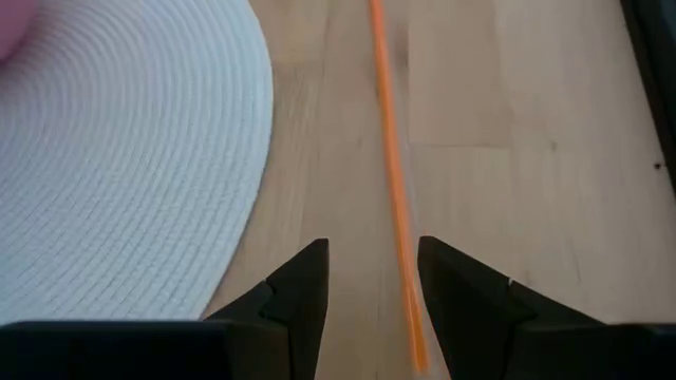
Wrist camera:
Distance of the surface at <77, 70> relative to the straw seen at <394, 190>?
Looks like 20.1 centimetres.
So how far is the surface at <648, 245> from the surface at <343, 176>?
It's about 13.4 centimetres.
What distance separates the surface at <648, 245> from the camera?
Roughly 14.4 centimetres from the viewpoint.
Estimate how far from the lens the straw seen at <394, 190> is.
That's 16.1 centimetres.
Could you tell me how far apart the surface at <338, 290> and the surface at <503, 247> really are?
Estimated: 7.4 centimetres.
